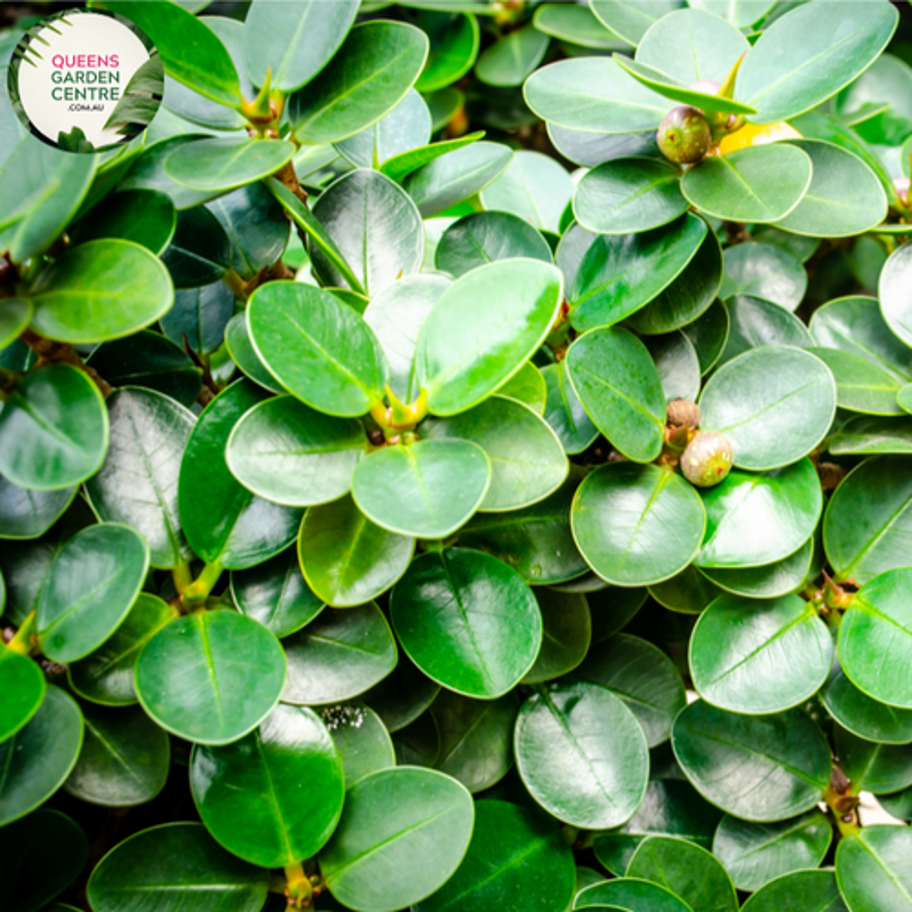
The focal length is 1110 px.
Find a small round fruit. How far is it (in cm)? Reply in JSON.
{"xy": [684, 135], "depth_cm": 40.6}
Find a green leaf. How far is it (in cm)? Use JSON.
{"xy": [223, 497], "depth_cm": 36.8}
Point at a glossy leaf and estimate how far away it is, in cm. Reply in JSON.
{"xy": [272, 788], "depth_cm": 36.7}
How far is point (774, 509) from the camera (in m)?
0.39
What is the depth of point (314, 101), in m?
0.40
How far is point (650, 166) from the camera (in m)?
0.42
